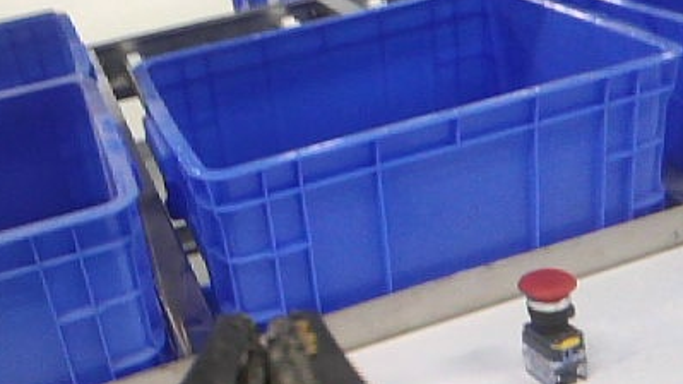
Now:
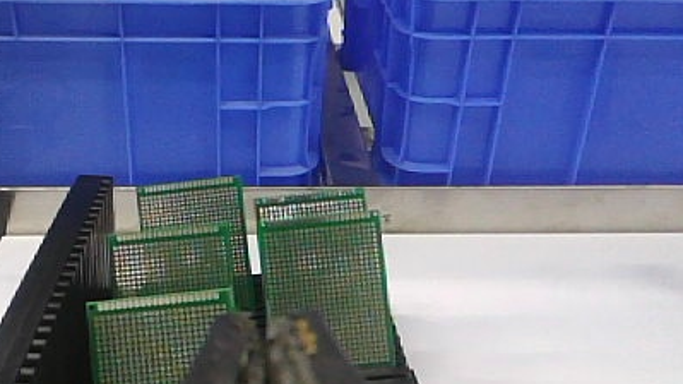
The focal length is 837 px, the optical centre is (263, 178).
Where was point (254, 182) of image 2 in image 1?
[109, 377]
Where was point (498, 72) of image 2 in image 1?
[300, 218]
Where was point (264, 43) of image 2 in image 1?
[83, 256]
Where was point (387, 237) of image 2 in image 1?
out of view
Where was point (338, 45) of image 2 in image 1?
[163, 200]
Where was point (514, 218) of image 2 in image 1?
[352, 335]
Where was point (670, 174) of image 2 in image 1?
[469, 257]
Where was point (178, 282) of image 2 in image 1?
out of view
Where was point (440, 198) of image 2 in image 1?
hidden
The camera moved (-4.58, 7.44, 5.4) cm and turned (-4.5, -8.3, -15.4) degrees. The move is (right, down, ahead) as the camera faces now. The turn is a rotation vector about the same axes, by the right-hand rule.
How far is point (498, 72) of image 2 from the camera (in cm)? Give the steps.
Same point in image 1: (300, 218)
Lens distortion: small
Without the rotation = (300, 218) rotated by (4.5, 8.3, 15.4) degrees = (418, 178)
Shift in y = 178 − 72 = 106 px
Pixels from centre = 178 − 178 = 0 px
Depth = (focal length × move down − pixels from centre × move ahead) / shift = (837 × 7.44 − 0 × 5.4) / 106 = (6227.28 − 0) / 106 = 6227.28 / 106 = 58.7 cm
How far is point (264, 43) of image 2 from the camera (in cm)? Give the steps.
Same point in image 1: (83, 256)
Lens distortion: small
Without the rotation = (83, 256) rotated by (4.5, 8.3, 15.4) degrees = (201, 156)
Shift in y = 156 − 43 = 113 px
Pixels from centre = 156 − 178 = -22 px
Depth = (focal length × move down − pixels from centre × move ahead) / shift = (837 × 7.44 − (-22) × 5.4) / 113 = (6227.28 − (-118.8)) / 113 = 6346.08 / 113 = 56.2 cm
